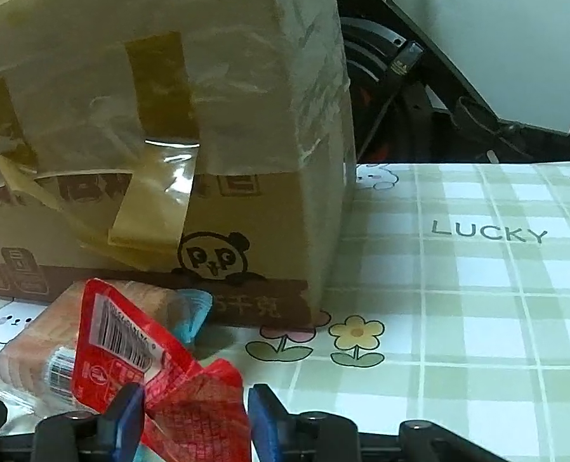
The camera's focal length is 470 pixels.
### What is the distance between the camera and the red snack packet at (172,388) in millimetres? Roughly is fine. Write numbers in words.
one hundred thirty-five millimetres

### Which one is more distant from the lens: the surface at (497,263) or the surface at (183,14)?
the surface at (497,263)

### Depth estimate for the surface at (323,338), please. Give it in millimetres. Roughly is fine. Write numbers in words.
two hundred fifty-nine millimetres

### Depth to the surface at (548,334), please. Give it in millimetres. Roughly is fine. Write numbers in words.
two hundred thirty-three millimetres

